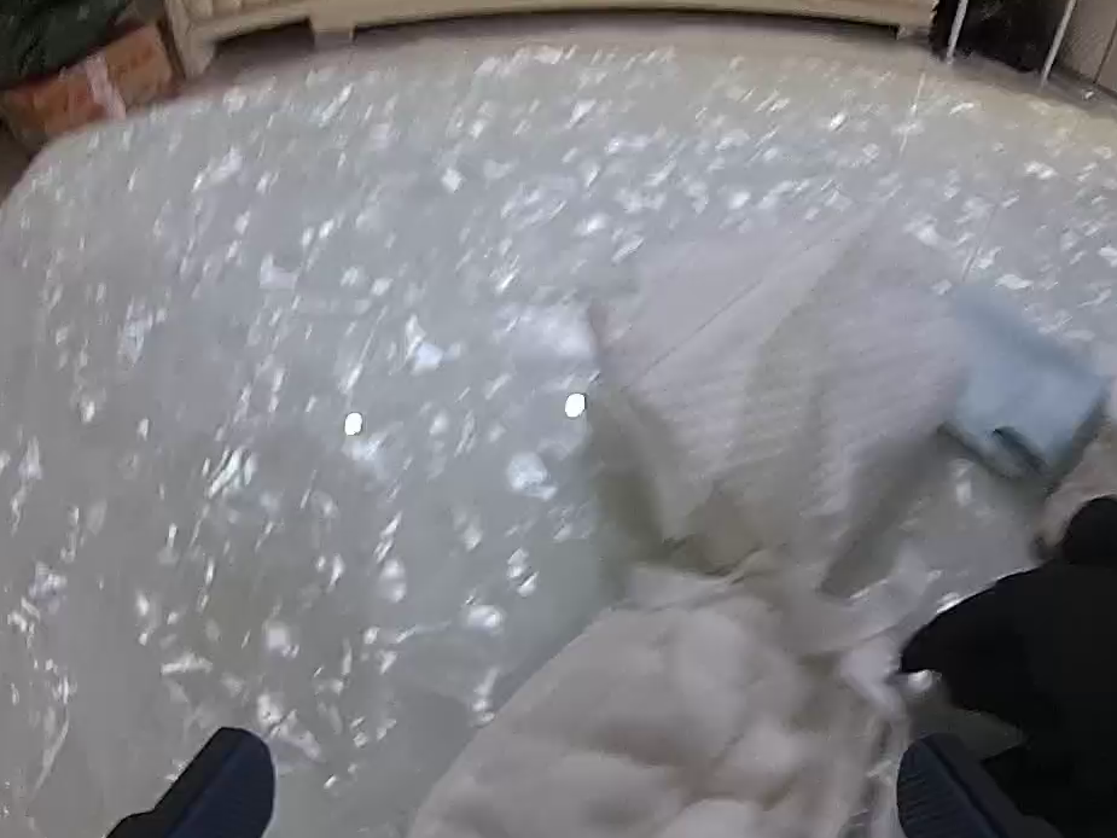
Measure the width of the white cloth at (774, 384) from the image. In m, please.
Approximately 0.10 m
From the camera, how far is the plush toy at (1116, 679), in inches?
Approximately 6 in
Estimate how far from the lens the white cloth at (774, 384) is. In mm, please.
Approximately 196 mm
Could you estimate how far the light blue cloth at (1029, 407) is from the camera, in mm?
Approximately 235 mm
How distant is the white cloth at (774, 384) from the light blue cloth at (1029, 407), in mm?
Approximately 119 mm
